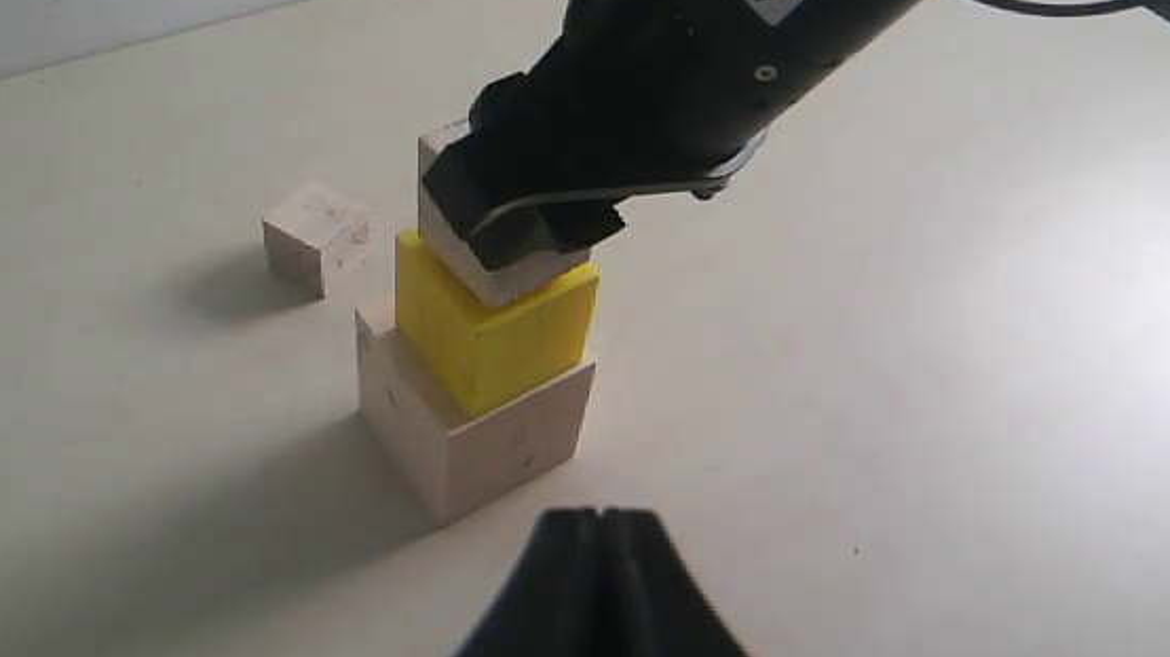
Set the gripper width for the tiny pale wood cube at (317, 235): how wide is it? (Unit: cm)

5.4

Camera-to-yellow cube at (491, 355) range? (Unit: cm)

41.1

Let me know the depth of the tiny pale wood cube at (317, 235). (Unit: cm)

54.8

